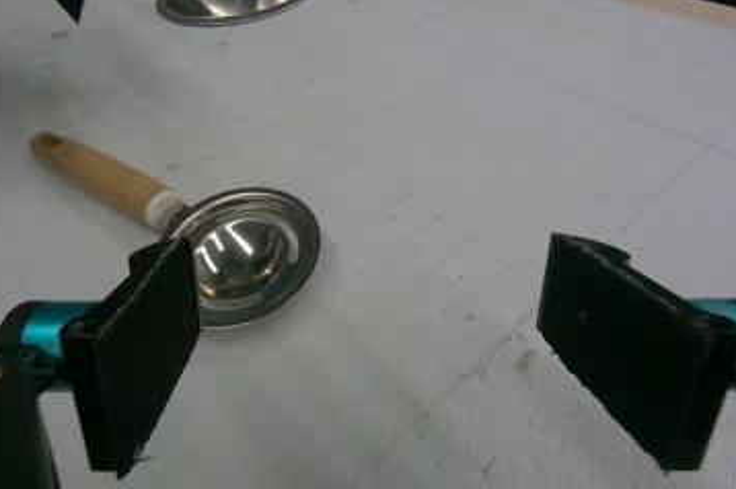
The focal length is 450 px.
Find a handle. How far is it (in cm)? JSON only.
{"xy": [112, 181], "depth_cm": 21.5}
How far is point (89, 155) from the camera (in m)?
0.23
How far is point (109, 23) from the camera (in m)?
0.39
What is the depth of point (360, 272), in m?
0.19
